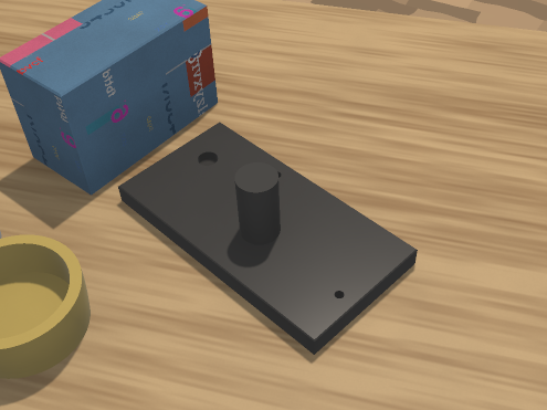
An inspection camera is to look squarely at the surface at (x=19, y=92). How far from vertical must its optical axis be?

90°

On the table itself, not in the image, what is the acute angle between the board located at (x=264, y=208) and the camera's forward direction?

43°

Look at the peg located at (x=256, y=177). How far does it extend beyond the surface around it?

3.2 centimeters

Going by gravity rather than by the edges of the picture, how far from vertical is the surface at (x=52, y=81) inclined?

89°

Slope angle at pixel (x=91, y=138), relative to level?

90°

